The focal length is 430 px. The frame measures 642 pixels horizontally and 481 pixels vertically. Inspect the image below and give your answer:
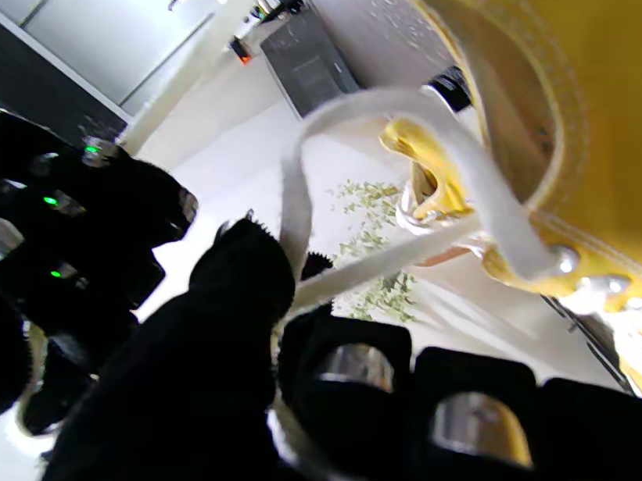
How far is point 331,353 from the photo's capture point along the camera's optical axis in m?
0.079

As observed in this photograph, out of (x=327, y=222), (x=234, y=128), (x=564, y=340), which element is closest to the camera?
(x=564, y=340)

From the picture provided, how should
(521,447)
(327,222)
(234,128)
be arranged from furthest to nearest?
(234,128) → (327,222) → (521,447)

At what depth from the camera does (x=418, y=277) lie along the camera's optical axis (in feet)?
1.682

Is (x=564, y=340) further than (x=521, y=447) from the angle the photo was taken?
Yes

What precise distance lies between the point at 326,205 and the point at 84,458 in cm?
59.0

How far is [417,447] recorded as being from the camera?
64 mm

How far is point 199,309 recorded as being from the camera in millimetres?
74

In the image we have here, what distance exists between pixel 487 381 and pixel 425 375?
1.1 cm

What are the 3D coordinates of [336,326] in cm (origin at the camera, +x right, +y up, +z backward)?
(0.3, -1.7, -8.5)

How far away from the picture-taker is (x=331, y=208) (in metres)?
0.629

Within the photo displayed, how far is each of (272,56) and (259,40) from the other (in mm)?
46

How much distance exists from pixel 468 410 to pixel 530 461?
0.44 inches

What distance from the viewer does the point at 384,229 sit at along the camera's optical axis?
22.57 inches

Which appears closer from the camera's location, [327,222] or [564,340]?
[564,340]

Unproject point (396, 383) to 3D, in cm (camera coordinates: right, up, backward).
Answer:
(1.4, -2.6, -7.4)

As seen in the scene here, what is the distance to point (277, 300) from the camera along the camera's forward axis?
0.282 feet

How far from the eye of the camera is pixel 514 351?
0.423 metres

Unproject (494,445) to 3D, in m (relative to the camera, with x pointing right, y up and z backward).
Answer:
(0.026, -0.031, -0.062)

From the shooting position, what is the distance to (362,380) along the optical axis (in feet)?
0.238

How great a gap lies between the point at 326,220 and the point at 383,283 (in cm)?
14.4

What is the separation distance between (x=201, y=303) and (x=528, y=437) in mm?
59
